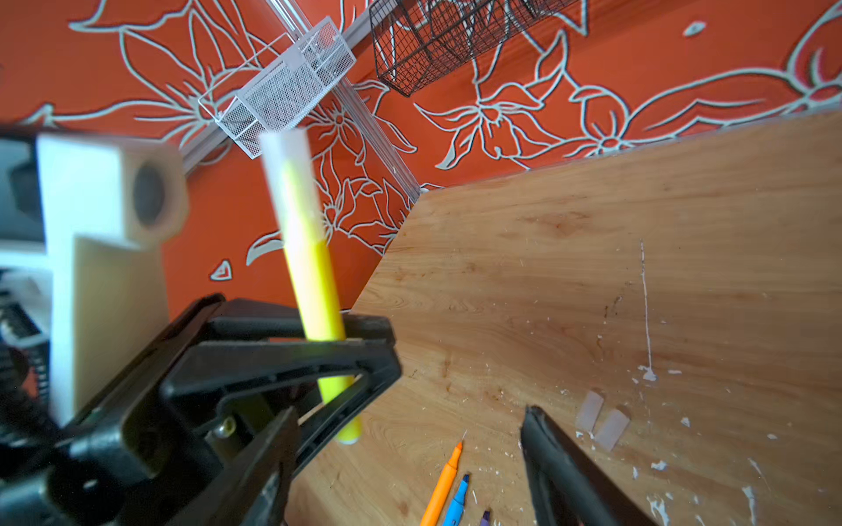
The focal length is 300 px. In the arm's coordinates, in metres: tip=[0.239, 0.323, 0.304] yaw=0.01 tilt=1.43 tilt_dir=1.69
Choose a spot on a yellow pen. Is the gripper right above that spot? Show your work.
Yellow pen: at (287, 165)
Where the gripper would land: below the picture
Offset right in the picture ≈ 0.005 m
Offset up in the picture ≈ 0.049 m
Picture right, in the arm's axes = (cos(yaw), sin(yaw)) = (cos(0.01), sin(0.01)) = (1.000, 0.010)
Picture up, in the arm's axes = (-sin(yaw), cos(yaw)) = (-0.010, 1.000)
Move = offset right × picture right + offset up × picture up = 0.005 × (1.000, 0.010) + 0.049 × (-0.010, 1.000) = (0.005, 0.049) m
Goal = tip + move = (0.239, 0.323) + (0.005, 0.049) = (0.244, 0.372) m
Length of the move = √(0.005² + 0.049²) = 0.049 m
Lined up (within 0.02 m)? 0.049 ≥ 0.02, so no
